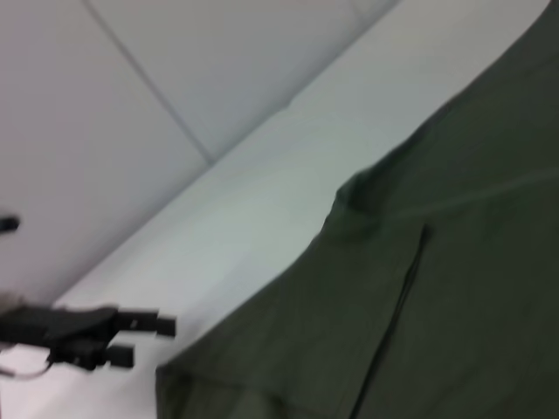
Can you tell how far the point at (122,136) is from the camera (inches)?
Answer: About 32.5in.
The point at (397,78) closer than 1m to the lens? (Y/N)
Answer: Y.
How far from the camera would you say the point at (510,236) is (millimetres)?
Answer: About 393mm.
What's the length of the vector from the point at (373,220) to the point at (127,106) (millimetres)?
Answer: About 491mm.
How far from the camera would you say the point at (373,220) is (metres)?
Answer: About 0.490m.
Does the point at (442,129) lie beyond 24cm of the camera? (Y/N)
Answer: Y.
